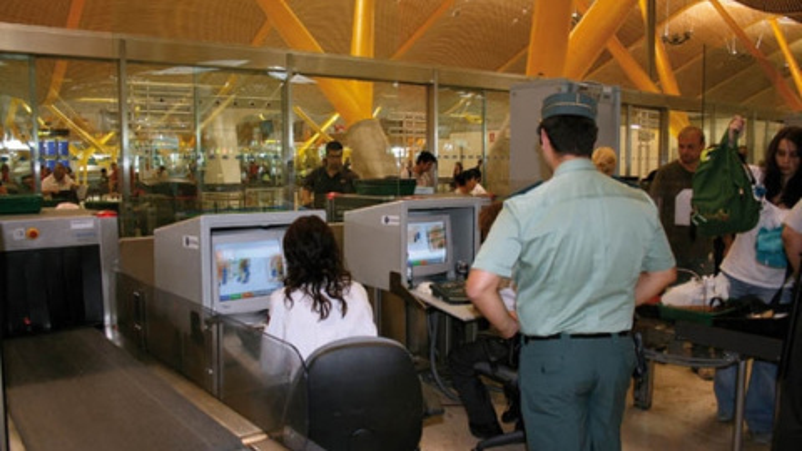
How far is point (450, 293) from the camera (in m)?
3.803
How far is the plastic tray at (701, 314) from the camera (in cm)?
324.2
